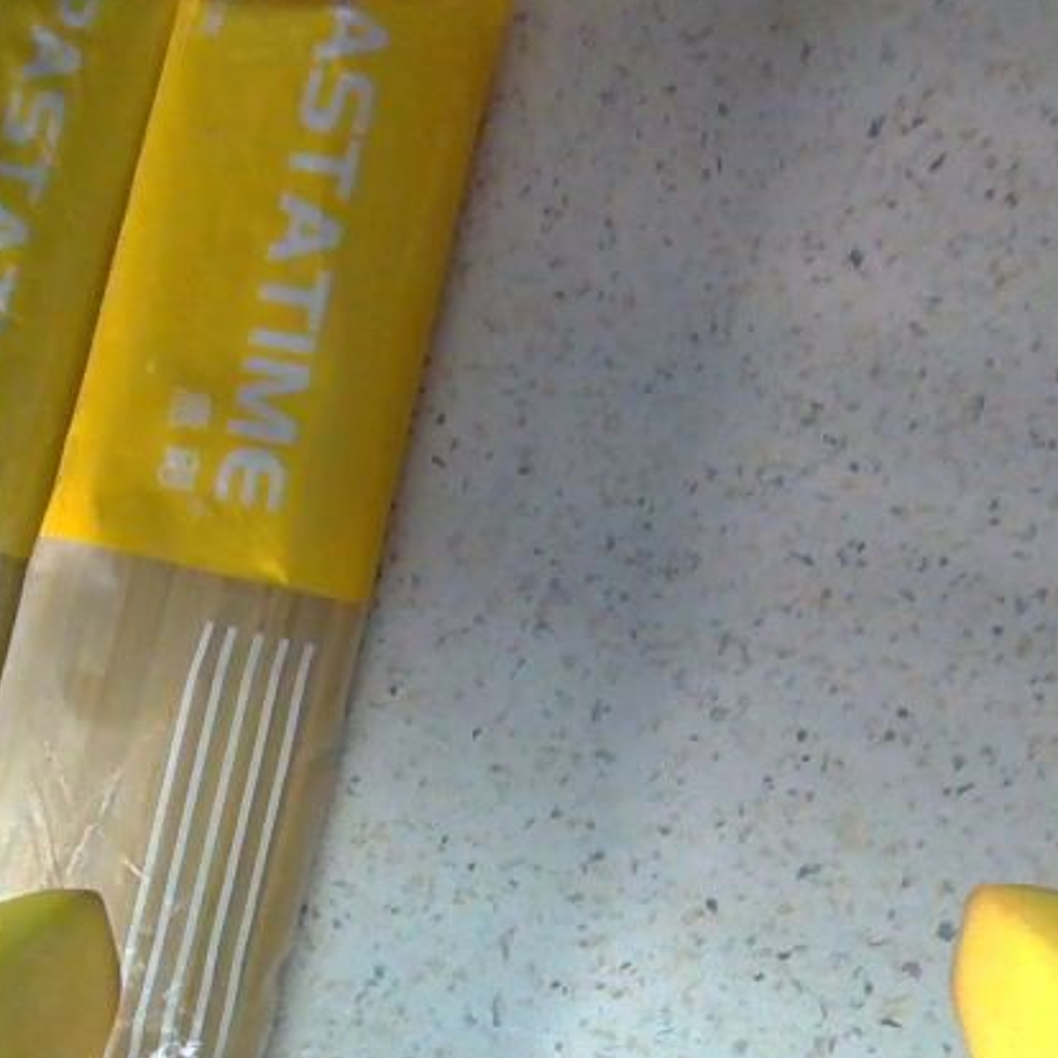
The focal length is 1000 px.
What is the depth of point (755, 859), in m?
0.210
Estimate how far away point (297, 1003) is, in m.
0.227
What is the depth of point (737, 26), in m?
0.235
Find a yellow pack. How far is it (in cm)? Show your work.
Position in the image: (244, 410)
Edges: (204, 569), (337, 7)
Span in pixels = sqrt((337 - 204)**2 + (569 - 7)**2) = 578 px
Actual span ~ 12.8 cm
Distance from the camera = focal length * actual span / span in pixels = 1000 * 12.8 / 578 = 22.1 cm
